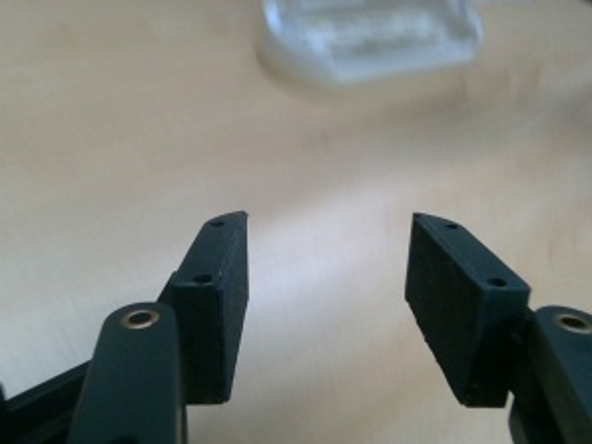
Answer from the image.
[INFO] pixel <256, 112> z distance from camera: 0.235 m
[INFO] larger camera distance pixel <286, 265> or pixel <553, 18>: Pixel <553, 18>
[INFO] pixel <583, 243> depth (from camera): 0.231 m
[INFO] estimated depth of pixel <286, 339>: 0.158 m
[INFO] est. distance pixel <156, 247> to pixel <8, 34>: 0.161 m
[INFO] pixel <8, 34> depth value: 0.229 m
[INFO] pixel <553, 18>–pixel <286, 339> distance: 0.467 m
